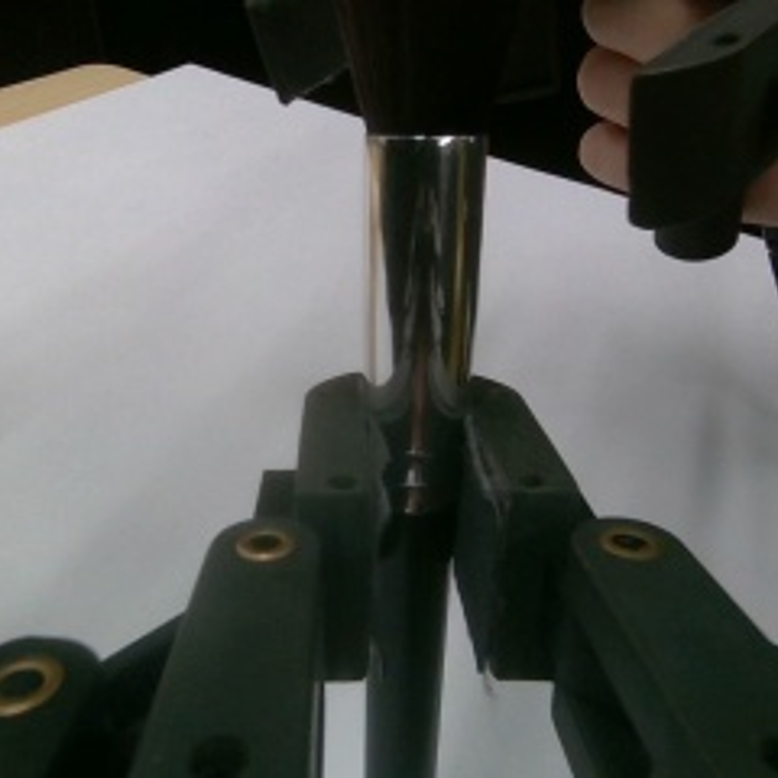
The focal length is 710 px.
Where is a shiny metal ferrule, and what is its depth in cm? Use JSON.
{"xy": [423, 166], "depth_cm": 7.1}
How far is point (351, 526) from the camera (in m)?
0.07
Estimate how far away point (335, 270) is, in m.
0.36
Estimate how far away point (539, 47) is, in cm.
18.4
